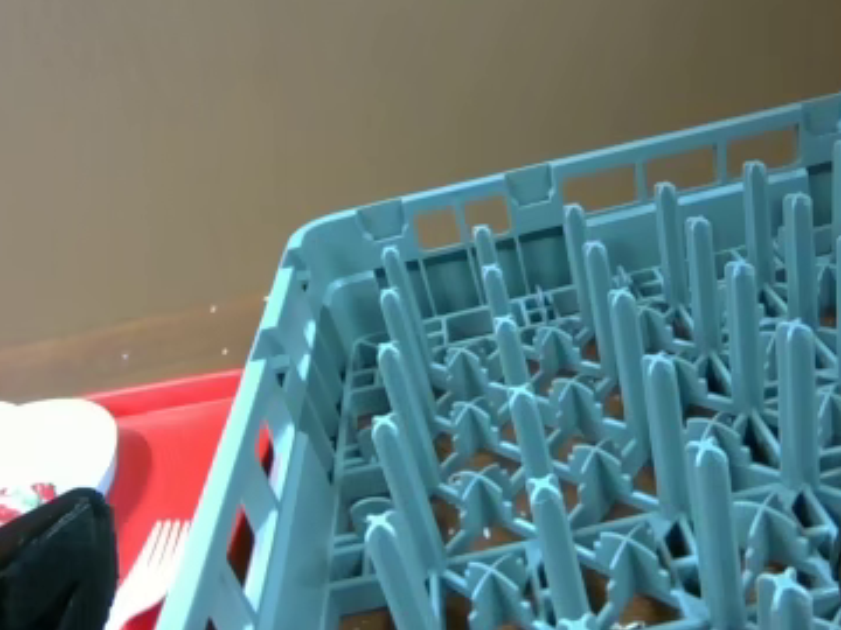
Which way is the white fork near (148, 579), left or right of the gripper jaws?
Left

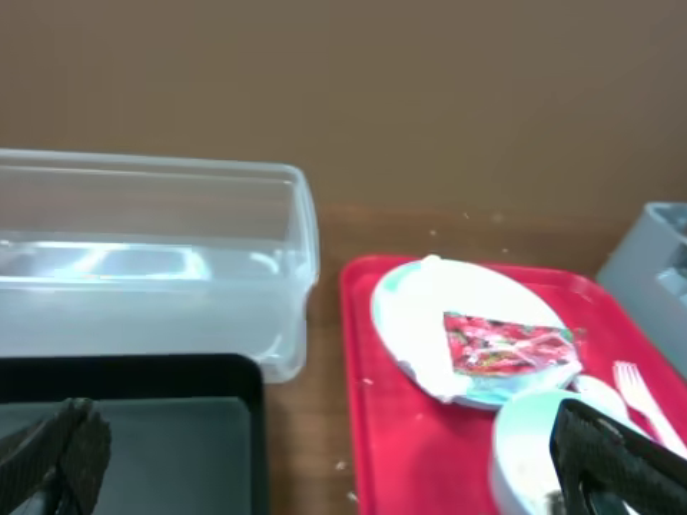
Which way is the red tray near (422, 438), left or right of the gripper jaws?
Right

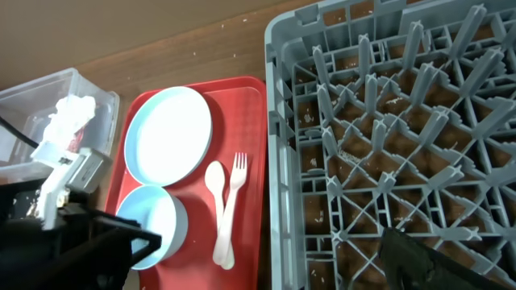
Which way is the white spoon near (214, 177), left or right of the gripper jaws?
Left

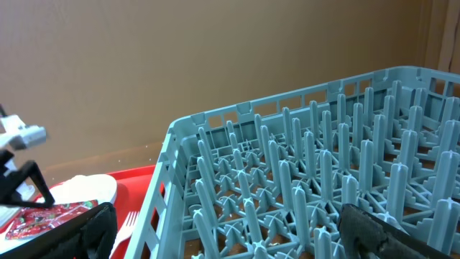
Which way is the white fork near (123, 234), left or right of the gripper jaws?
Left

